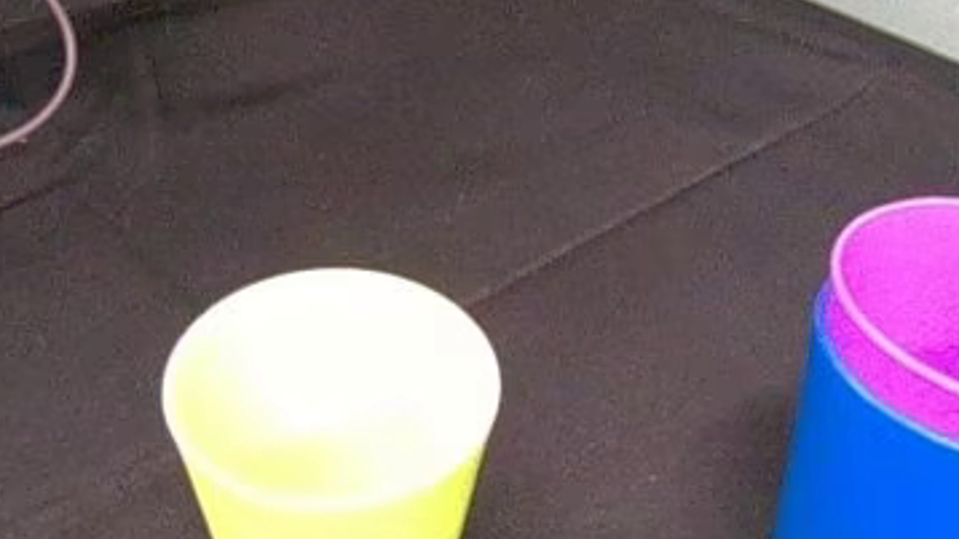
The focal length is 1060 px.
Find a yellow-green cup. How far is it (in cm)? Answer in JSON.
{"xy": [333, 392], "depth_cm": 23.5}
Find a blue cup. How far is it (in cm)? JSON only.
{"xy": [904, 532], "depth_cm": 20.7}
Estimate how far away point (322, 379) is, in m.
0.233
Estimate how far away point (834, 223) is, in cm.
37.2
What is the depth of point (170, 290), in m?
0.348
